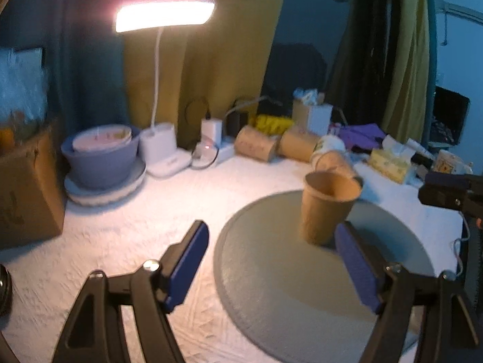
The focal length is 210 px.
Q: Which of the desk lamp or the brown paper cup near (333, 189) would a right-to-left scan of the image pass over first?
A: The brown paper cup
Q: If this image were rotated 180 degrees, on which side of the brown paper cup would the desk lamp be, left or right?
A: Right
